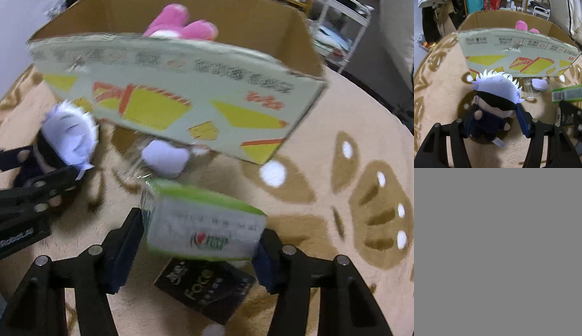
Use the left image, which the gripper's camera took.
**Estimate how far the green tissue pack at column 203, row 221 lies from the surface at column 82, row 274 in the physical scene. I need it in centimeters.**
About 5.6 centimetres apart.

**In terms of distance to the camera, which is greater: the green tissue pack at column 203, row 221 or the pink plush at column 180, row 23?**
the pink plush

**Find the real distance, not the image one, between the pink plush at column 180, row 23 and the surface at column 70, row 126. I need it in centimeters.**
Around 14.4 centimetres, point to point.

